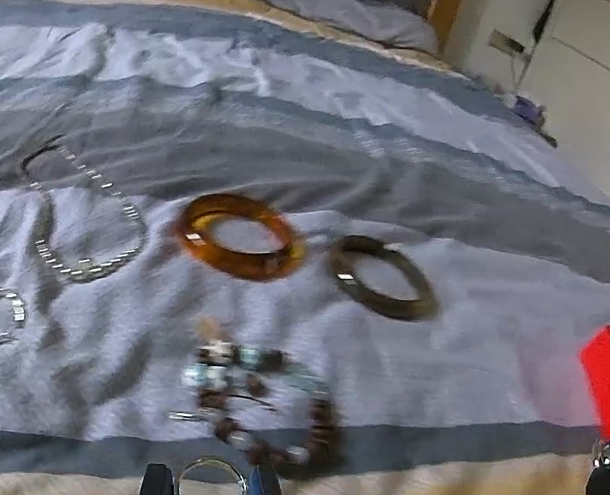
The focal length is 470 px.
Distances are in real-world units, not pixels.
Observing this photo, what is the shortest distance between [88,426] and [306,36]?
3.597 ft

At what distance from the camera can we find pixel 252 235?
309 mm

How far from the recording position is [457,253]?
391mm

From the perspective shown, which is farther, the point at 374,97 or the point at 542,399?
the point at 374,97

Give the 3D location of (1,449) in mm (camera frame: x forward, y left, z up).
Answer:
(145, 121, -77)

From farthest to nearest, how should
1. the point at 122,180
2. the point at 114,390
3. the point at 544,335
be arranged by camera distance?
the point at 544,335 > the point at 122,180 > the point at 114,390

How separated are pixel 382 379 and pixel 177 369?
110 mm

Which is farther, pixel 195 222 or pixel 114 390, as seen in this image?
pixel 195 222

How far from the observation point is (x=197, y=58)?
2.120 ft

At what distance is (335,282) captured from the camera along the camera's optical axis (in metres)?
0.298

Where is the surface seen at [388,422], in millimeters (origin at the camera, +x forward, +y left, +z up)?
(221, -44, -85)

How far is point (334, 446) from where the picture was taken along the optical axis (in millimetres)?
199

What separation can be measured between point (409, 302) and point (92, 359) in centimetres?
20.4

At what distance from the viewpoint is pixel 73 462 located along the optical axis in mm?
153

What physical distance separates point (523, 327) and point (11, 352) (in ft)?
1.146

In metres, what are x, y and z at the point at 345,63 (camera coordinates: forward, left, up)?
(0.929, -0.097, 0.388)

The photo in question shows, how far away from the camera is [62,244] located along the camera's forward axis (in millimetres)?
246

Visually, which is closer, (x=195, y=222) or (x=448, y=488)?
(x=448, y=488)

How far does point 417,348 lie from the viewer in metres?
0.277

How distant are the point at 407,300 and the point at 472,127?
0.619 m

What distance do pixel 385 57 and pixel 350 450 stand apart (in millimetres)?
1165

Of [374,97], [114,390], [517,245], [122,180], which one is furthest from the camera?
[374,97]

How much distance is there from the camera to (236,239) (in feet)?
0.984
